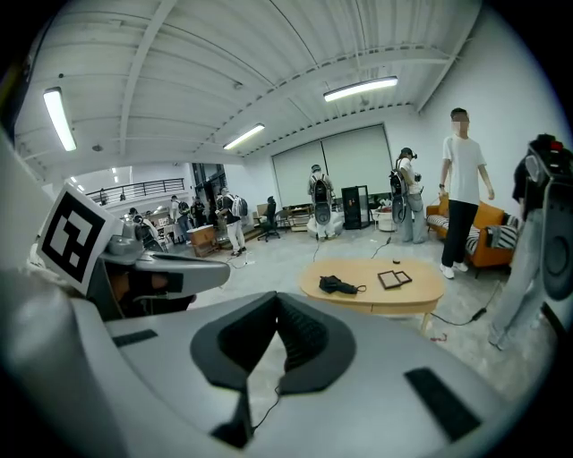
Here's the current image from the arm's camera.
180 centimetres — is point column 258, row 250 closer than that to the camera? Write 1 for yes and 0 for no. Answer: 0
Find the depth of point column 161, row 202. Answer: Approx. 584.6 centimetres
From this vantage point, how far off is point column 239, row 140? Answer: Approx. 243.0 centimetres
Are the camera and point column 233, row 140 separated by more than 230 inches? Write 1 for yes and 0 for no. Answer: 0
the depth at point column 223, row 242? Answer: Approx. 340.9 centimetres
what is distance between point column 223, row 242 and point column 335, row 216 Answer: Approx. 287.2 centimetres
